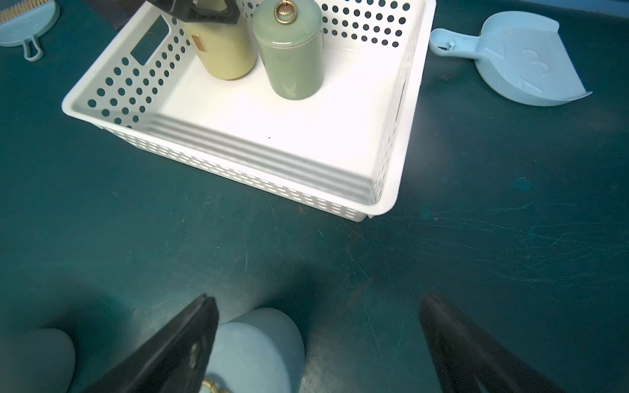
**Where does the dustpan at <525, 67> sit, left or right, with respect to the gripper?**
right

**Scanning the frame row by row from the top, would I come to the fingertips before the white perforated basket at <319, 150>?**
no

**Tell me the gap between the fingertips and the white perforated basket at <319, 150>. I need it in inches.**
8.5 inches

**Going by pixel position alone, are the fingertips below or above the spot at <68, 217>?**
below

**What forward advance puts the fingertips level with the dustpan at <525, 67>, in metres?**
0.287 metres

